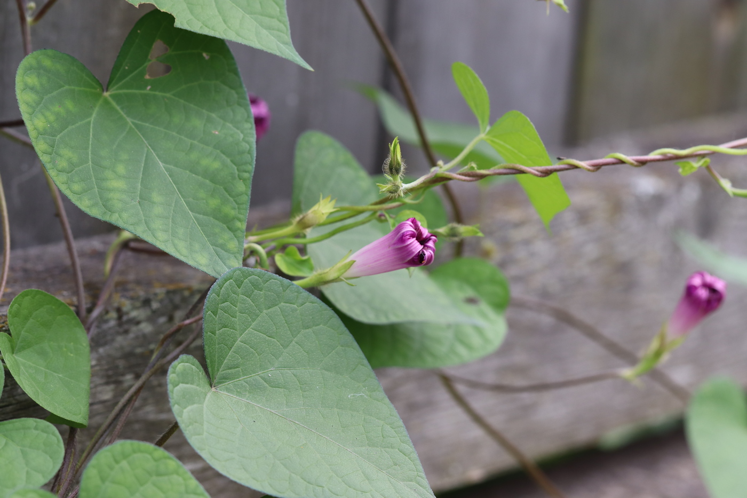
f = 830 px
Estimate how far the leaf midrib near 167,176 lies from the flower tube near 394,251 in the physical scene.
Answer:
71 millimetres or so.
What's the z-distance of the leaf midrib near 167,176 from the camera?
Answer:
Depth: 245 millimetres.
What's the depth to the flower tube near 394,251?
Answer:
Roughly 249 millimetres.
